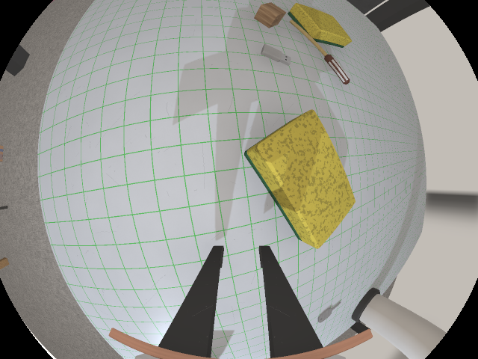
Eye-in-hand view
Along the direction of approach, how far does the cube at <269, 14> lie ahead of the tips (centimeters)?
That'd be 9.0 cm.
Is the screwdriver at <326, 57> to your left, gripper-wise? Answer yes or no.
No
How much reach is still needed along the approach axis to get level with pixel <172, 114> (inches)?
Still 1.2 in.
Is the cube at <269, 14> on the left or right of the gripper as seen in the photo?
Right, no doubt.
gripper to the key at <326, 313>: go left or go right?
I'm going with right.
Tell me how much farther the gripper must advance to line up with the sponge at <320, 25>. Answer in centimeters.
It's 11.0 cm.
